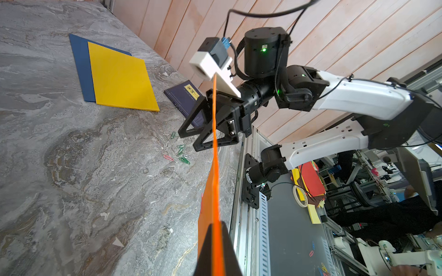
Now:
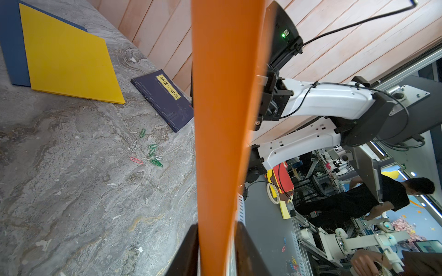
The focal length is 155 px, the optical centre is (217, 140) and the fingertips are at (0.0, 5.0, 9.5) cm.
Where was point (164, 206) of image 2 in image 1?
[190, 197]
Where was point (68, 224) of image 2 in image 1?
[119, 203]
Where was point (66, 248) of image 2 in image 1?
[119, 220]
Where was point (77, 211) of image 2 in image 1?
[125, 194]
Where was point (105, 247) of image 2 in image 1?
[145, 224]
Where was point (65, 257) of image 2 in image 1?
[118, 226]
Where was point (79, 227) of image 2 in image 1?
[127, 206]
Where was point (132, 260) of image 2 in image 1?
[165, 238]
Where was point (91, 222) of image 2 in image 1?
[135, 204]
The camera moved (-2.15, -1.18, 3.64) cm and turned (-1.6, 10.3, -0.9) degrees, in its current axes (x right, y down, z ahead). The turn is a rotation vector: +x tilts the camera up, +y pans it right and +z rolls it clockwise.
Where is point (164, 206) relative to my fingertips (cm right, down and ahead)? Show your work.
Match in image 1: (190, 197)
Lens distortion: small
Corrected for the turn = (190, 197) rotated by (1.6, -10.3, 0.9) degrees = (160, 194)
Shift in y = 194 - 206 = -12 px
Pixels from centre = 194 - 140 = 54 px
Depth = (focal length * move down - pixels from centre * move ahead) / shift = (155 * (-1.18) - 54 * 3.64) / (-12) = (-182.9 - 196.56) / (-12) = -379.46 / (-12) = 31.6 cm
Right of the camera ~ -10.8 cm
Down from the camera ~ 12.5 cm
From the fingertips = (right, down, depth) - fingertips = (-10.8, 12.5, 31.6) - (0.0, 5.0, 9.5) = (-10.8, 7.5, 22.1) cm
Between the fingers? no
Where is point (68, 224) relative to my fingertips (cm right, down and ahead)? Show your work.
Match in image 1: (119, 203)
Lens distortion: small
Corrected for the turn = (119, 203) rotated by (1.6, -10.3, 0.9) degrees = (75, 205)
Shift in y = 205 - 224 = -19 px
Pixels from centre = 205 - 140 = 65 px
Depth = (focal length * move down - pixels from centre * move ahead) / shift = (155 * (-1.18) - 65 * 3.64) / (-19) = (-182.9 - 236.6) / (-19) = -419.5 / (-19) = 22.1 cm
Right of the camera ~ -21.3 cm
Down from the camera ~ 11.2 cm
From the fingertips = (right, down, depth) - fingertips = (-21.3, 11.2, 22.1) - (0.0, 5.0, 9.5) = (-21.3, 6.2, 12.6) cm
Between the fingers? no
